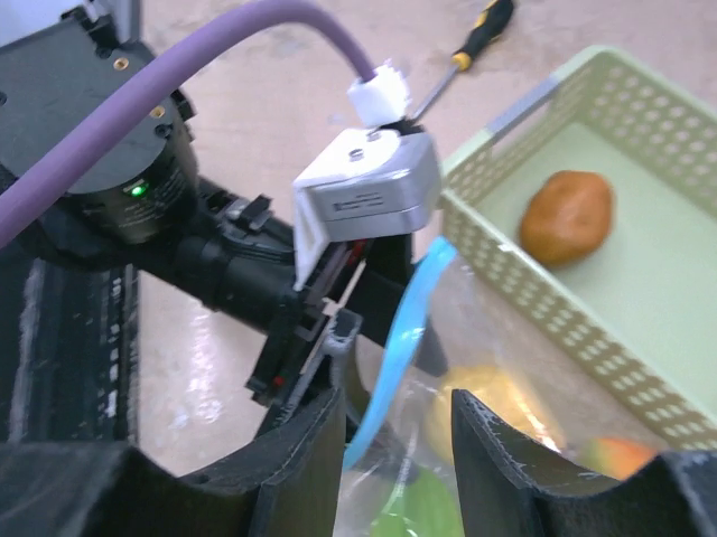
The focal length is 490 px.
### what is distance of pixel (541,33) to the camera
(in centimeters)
In this image, the depth of pixel (541,33) is roughly 51.2 centimeters.

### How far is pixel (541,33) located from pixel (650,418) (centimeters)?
The segment joining pixel (541,33) and pixel (650,418) has a length of 41.1 centimeters.

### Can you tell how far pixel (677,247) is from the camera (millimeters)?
The camera is separated from pixel (677,247) by 389 millimeters.

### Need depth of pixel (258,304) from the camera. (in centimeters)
The estimated depth of pixel (258,304) from the camera is 23.0 centimeters.

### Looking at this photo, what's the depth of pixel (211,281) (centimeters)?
Relative to the camera, pixel (211,281) sits at a depth of 23.1 centimeters.

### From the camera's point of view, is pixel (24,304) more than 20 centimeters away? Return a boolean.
true

